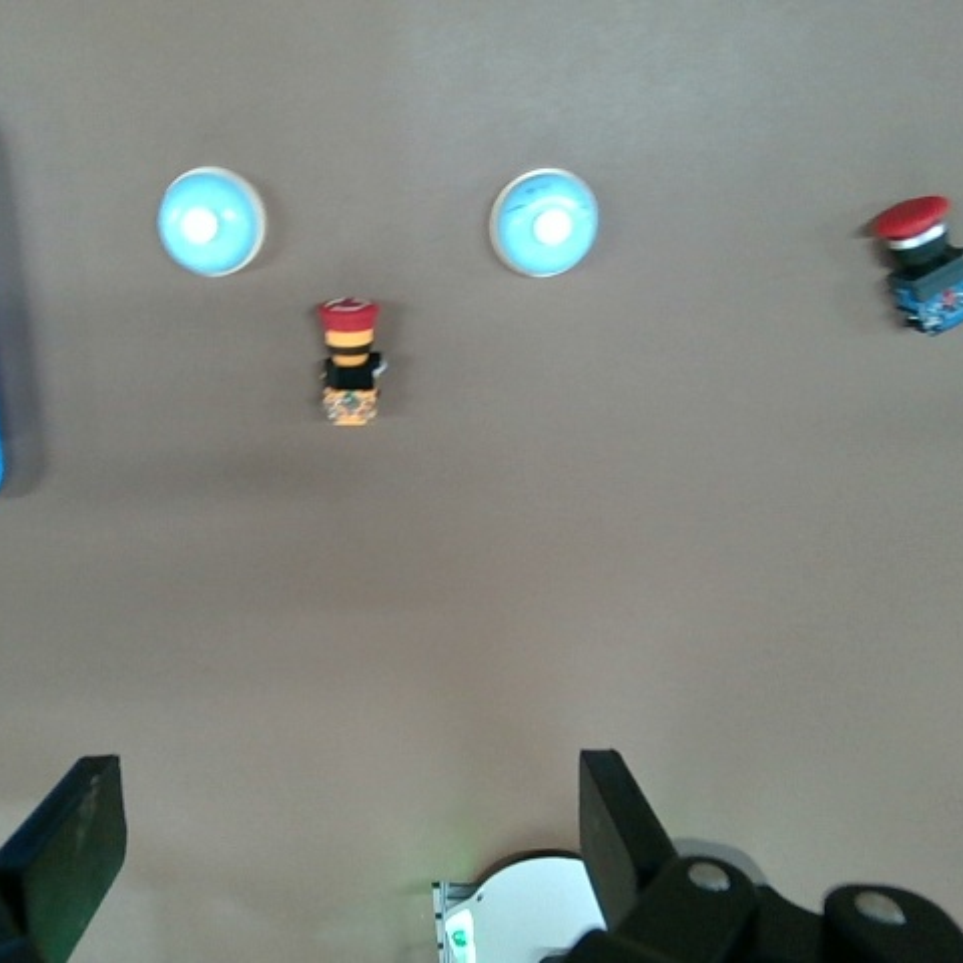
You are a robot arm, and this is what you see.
To pick up the round glossy light-blue bell at pixel 211,221, how wide is it across, in cm?
A grasp on the round glossy light-blue bell at pixel 211,221 requires a jaw opening of about 6.2 centimeters.
What's the distance to the round glossy light-blue bell at pixel 211,221 from the camera position, in cm?
From where the picture was taken, the round glossy light-blue bell at pixel 211,221 is about 44.6 centimeters away.
Estimate how far from the lens the red-capped button at pixel 915,215 is. (Unit: cm)
The red-capped button at pixel 915,215 lies at roughly 45.6 centimeters from the camera.
